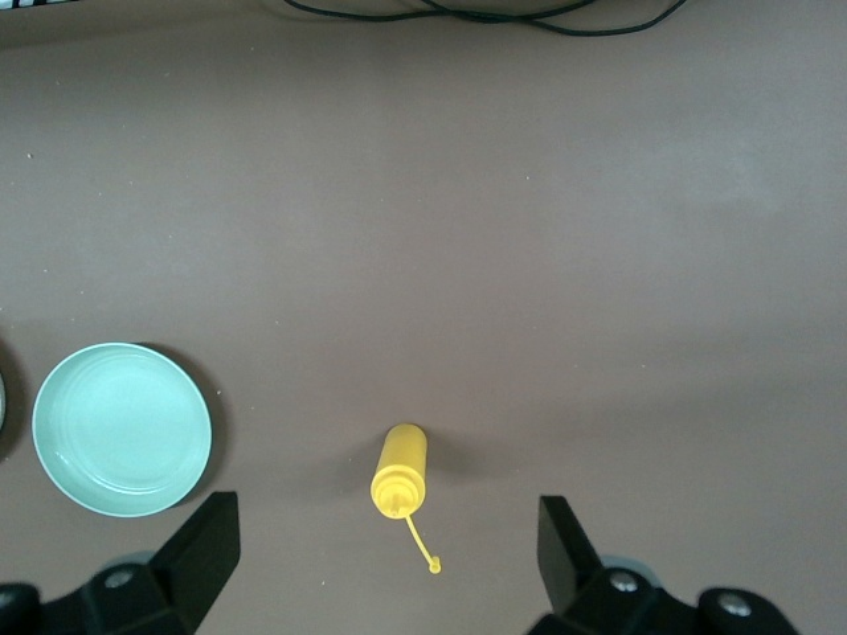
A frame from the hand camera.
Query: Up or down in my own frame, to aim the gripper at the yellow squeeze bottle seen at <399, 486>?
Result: down
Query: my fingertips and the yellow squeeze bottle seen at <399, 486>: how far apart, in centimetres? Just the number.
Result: 28.6
